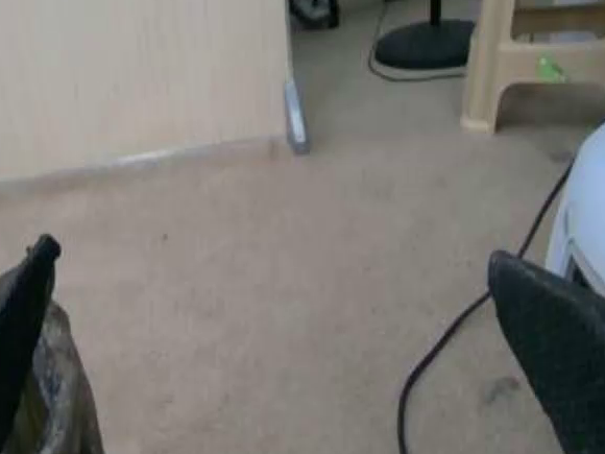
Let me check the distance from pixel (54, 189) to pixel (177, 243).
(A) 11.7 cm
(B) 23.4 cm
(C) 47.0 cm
(C)
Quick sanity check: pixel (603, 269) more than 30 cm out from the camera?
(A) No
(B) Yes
(B)
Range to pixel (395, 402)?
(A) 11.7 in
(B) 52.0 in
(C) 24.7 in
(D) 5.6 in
(C)
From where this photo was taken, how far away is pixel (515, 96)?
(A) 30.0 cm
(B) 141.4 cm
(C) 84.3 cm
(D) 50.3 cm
(B)
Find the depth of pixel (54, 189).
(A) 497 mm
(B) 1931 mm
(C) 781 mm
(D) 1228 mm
(D)
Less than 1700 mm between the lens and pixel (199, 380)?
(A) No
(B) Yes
(B)
